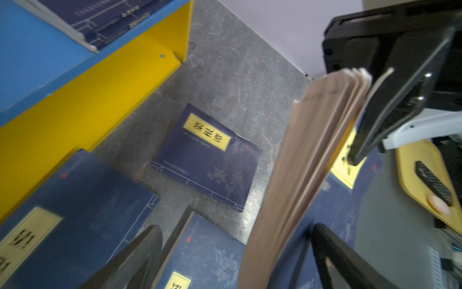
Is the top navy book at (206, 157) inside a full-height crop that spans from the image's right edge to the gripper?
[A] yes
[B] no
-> B
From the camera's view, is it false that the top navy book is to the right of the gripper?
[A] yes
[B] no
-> A
